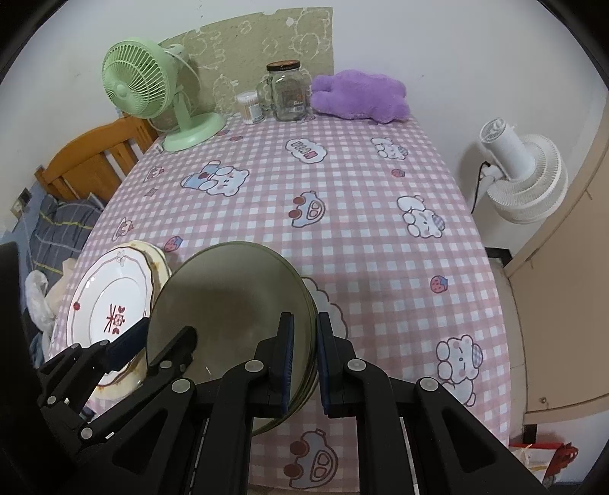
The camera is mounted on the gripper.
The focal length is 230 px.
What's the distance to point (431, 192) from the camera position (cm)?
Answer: ~31.5 centimeters
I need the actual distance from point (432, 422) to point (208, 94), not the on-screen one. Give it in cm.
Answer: ~71.9 centimeters
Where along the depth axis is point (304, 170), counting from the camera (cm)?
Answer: ~35.4 centimeters
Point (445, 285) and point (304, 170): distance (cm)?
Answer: ~26.6 centimeters
